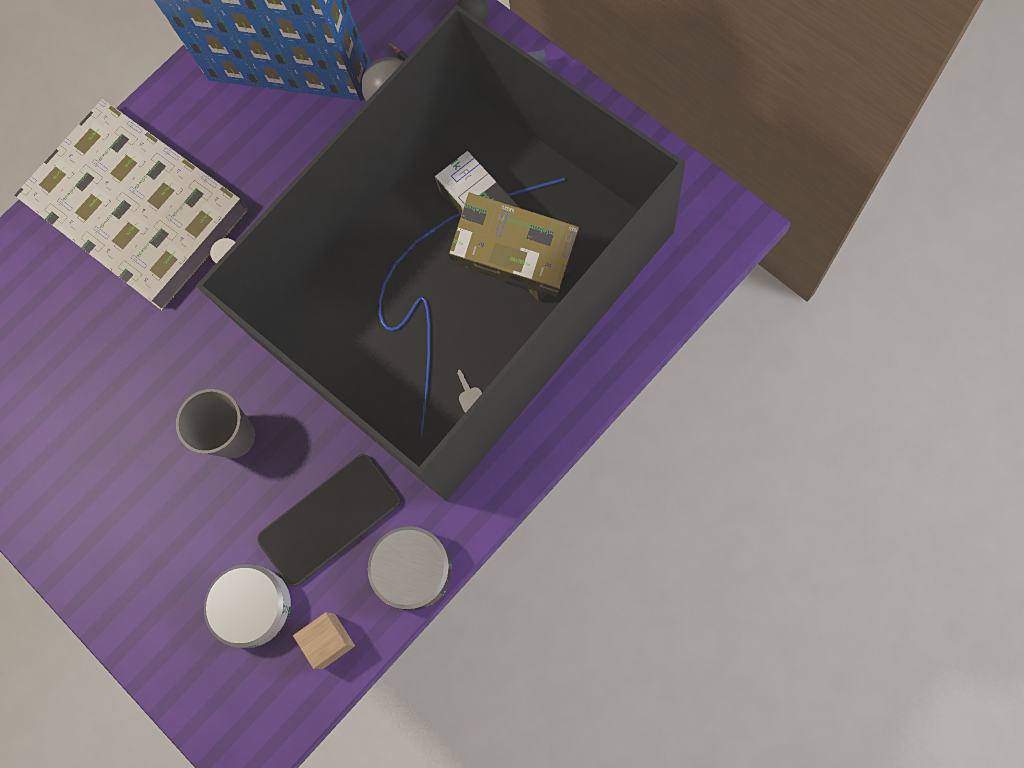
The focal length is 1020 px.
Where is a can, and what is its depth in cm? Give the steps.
Location: (409, 568)
Edge pixels: (368, 568), (451, 568)
Apparent size = 451 - 368 = 83 px
Real size ≈ 8.7 cm
Depth = focal length × real size / apparent size = 1020 × 8.7 / 83 = 106.9 cm
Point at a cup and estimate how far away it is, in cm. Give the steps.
Location: (214, 425)
Edge pixels: (177, 416), (253, 428)
Apparent size = √((253 - 177)² + (428 - 416)²) = 77 px
Real size ≈ 8.0 cm
Depth = focal length × real size / apparent size = 1020 × 8.0 / 77 = 106.0 cm
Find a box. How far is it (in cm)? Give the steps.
Location: (513, 244)
Edge pixels: (457, 227), (567, 261)
Apparent size = √((567 - 457)² + (261 - 227)²) = 115 px
Real size ≈ 11.7 cm
Depth = focal length × real size / apparent size = 1020 × 11.7 / 115 = 103.8 cm
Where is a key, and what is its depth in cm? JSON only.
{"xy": [468, 394], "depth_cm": 113.3}
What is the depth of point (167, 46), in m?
2.21
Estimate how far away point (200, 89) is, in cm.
127.2
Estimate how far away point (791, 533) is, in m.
1.83
